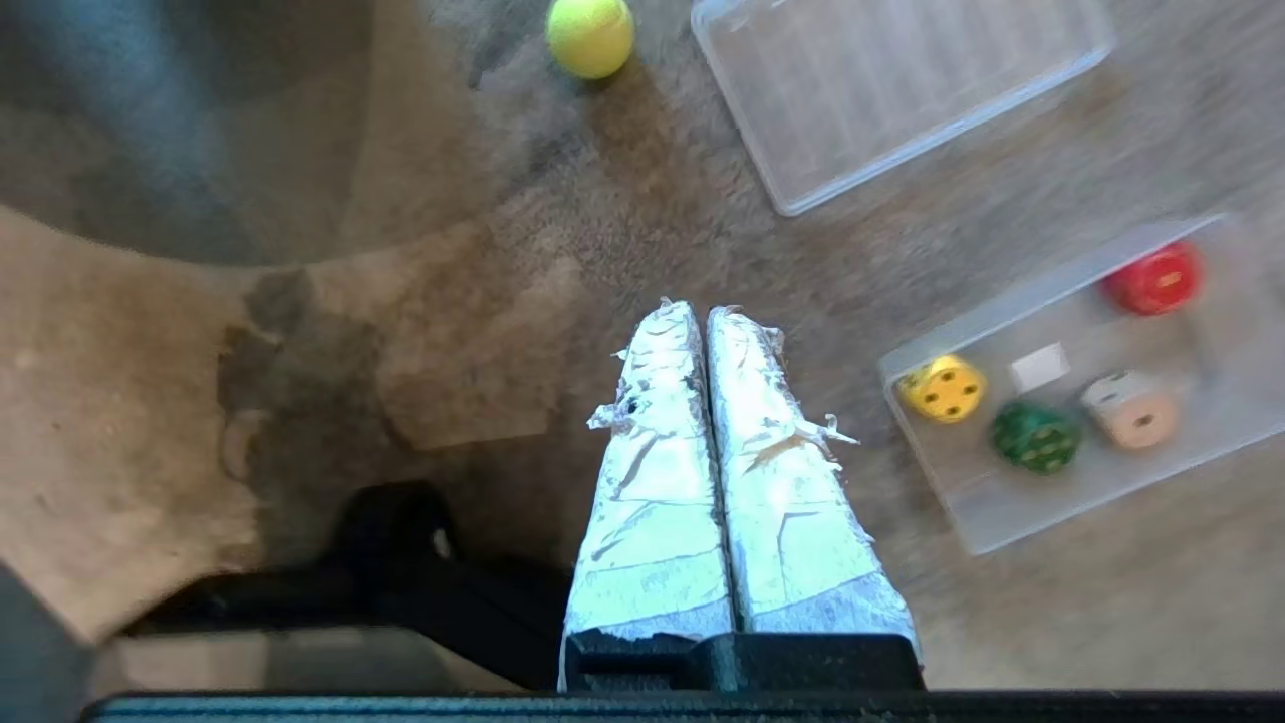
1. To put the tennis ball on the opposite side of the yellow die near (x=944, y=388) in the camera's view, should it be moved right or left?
Right.
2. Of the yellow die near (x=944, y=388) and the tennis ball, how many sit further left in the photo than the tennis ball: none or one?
None.
